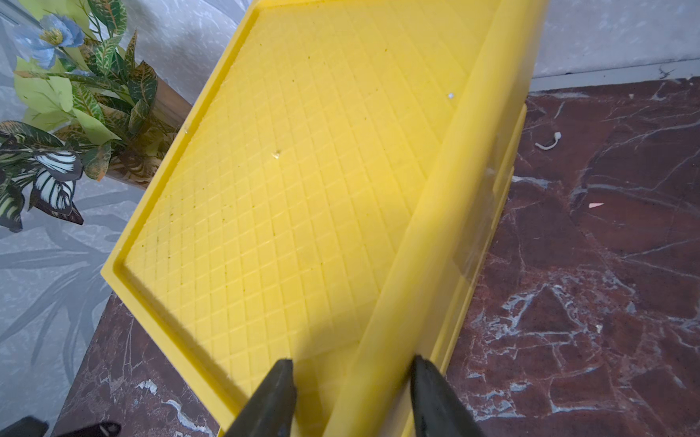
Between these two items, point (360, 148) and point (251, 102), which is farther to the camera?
point (251, 102)

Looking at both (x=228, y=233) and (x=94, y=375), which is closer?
(x=228, y=233)

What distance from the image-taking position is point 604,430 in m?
0.211

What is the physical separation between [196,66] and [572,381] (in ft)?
2.186

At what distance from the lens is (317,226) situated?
0.119m

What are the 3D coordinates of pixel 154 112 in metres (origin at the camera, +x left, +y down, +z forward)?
(0.274, -0.139, 0.375)

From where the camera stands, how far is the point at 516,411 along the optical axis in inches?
9.30

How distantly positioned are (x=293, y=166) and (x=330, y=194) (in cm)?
2.9

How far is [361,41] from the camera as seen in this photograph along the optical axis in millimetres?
144

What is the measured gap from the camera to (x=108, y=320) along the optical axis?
0.524 meters

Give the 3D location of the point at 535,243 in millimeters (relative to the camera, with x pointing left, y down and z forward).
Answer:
(-189, 24, 270)

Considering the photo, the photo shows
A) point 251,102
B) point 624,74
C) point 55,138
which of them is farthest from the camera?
point 55,138

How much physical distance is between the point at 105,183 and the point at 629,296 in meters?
0.858

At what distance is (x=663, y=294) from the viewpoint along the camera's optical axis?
8.68 inches

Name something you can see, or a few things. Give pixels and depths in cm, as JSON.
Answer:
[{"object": "cabinet", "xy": [309, 177], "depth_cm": 13.0}]

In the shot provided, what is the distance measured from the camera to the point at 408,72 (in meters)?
0.123

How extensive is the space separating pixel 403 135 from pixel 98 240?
736 millimetres

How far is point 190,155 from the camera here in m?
0.187
